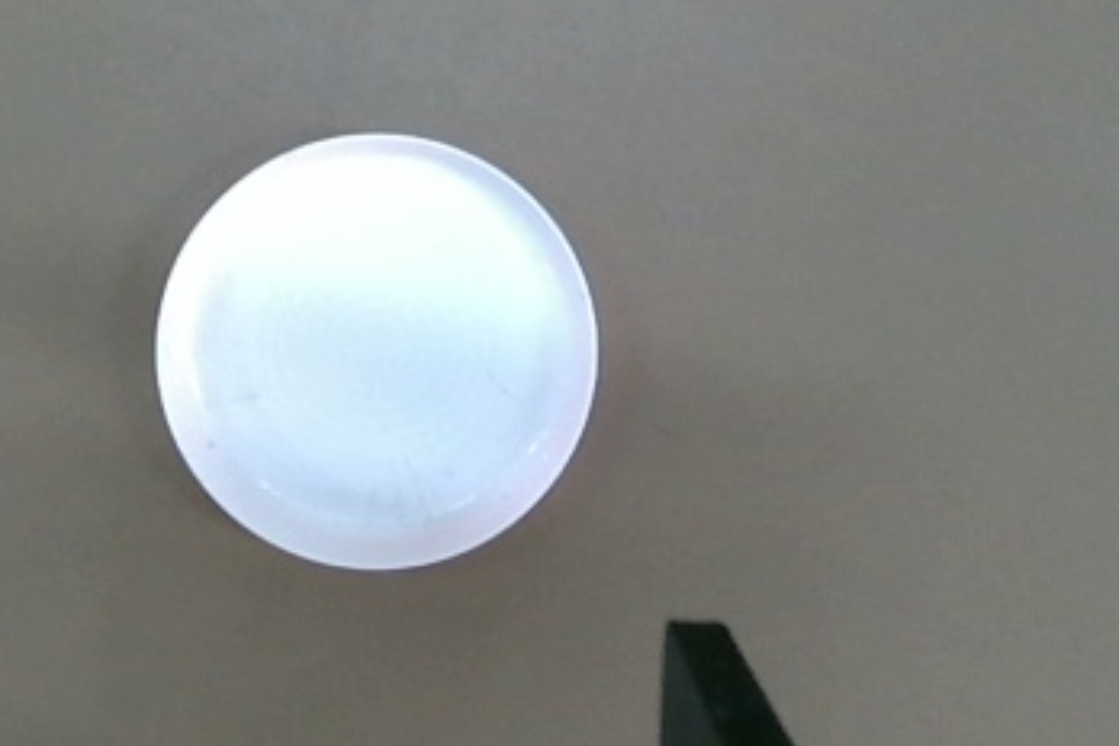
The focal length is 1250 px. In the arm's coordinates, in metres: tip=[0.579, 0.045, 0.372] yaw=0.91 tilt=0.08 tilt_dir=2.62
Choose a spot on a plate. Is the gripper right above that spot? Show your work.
Plate: pixel (377, 323)
Going straight down, the gripper lands at: (367, 302)
Offset right in the picture ≈ 0.005 m
Offset up in the picture ≈ -0.009 m
Picture right, in the arm's axes = (cos(yaw), sin(yaw)) = (cos(0.91), sin(0.91)) = (0.614, 0.790)
Picture up, in the arm's axes = (-sin(yaw), cos(yaw)) = (-0.790, 0.614)
Move = offset right × picture right + offset up × picture up = 0.005 × (0.614, 0.790) + (-0.009) × (-0.790, 0.614) = (0.010, -0.002) m
New position = tip + move = (0.579, 0.045) + (0.010, -0.002) = (0.589, 0.043) m
Distance to move = √(0.010² + (-0.002)²) = 0.010 m
Lined up (within 0.02 m)? 0.010 < 0.02, so yes
